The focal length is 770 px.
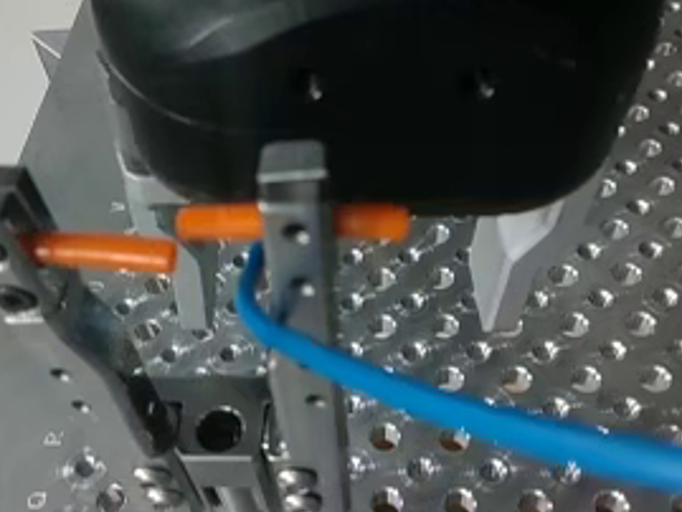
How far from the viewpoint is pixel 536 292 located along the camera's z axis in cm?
26.0

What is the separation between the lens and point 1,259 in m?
0.066

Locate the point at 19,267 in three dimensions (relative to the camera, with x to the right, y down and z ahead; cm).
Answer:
(-2.8, 0.1, 6.7)

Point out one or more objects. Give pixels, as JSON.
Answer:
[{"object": "blue cable", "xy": [455, 414]}]

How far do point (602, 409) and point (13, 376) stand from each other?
0.187 metres

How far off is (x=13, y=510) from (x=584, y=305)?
188mm

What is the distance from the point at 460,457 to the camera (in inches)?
8.84

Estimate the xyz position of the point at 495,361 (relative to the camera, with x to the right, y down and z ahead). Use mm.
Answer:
(48, 33, 245)

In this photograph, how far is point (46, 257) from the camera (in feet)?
0.221

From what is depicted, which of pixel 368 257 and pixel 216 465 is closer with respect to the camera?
pixel 216 465

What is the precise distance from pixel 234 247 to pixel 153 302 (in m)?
0.036

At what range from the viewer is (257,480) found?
102mm

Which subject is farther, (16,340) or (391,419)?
(16,340)

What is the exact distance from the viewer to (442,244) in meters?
0.277

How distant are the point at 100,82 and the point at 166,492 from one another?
11.27 inches

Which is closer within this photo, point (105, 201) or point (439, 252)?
point (439, 252)

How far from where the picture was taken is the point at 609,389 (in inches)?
9.30

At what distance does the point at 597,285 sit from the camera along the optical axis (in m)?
0.261
